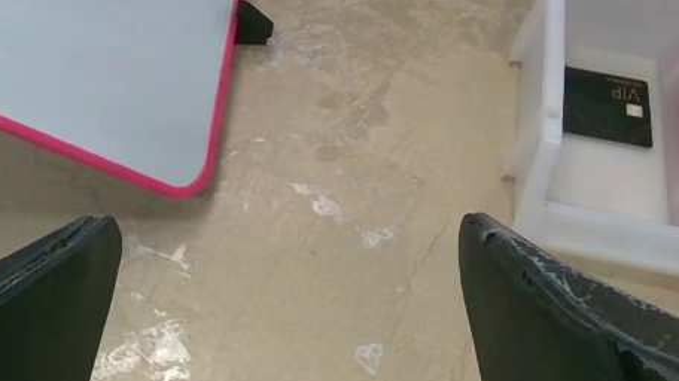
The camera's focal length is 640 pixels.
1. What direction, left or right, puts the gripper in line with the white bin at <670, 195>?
Right.
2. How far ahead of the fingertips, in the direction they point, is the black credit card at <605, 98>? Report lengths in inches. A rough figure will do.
9 in.
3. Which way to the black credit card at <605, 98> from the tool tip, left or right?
Right.
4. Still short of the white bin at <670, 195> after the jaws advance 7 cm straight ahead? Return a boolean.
True
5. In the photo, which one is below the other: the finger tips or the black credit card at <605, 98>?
The finger tips.
